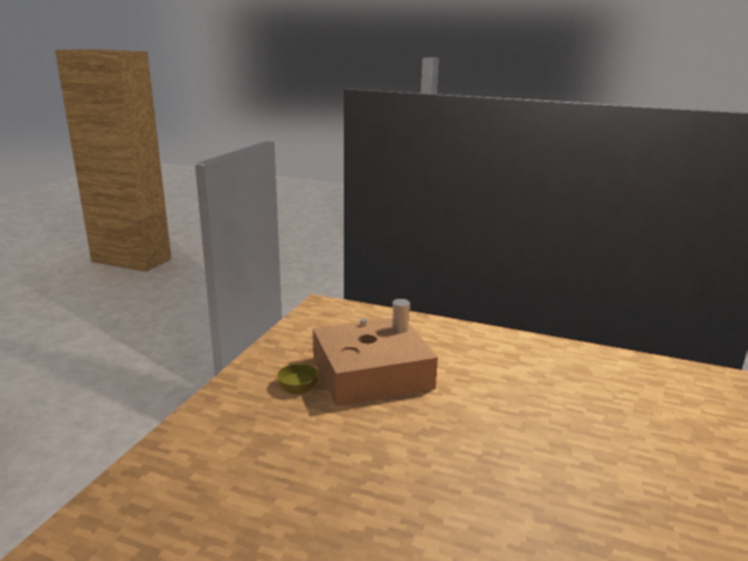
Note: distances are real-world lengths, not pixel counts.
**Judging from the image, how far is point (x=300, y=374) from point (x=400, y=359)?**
195 millimeters.

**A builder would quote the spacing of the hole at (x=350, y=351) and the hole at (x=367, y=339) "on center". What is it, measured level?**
57 millimeters.

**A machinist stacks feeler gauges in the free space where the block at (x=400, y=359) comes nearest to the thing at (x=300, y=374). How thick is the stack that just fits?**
13 millimeters.

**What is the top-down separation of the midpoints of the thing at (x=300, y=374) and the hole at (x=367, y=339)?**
138 millimeters.

